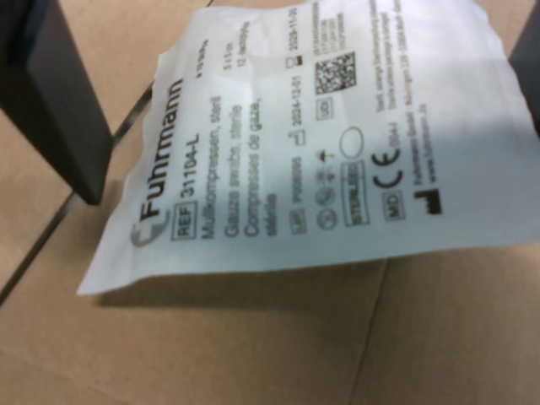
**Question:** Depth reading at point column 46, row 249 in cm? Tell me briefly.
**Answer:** Looks like 12 cm.

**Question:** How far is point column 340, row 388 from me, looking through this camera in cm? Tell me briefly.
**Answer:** Approximately 10 cm.

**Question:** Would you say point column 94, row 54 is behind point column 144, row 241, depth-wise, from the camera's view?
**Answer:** yes

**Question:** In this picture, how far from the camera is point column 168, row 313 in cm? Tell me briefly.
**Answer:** Its depth is about 11 cm.

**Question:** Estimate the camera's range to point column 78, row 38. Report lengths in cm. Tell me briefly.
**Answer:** Estimated at 16 cm.

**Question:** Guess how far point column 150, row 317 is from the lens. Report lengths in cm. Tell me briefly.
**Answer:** Depth: 11 cm.

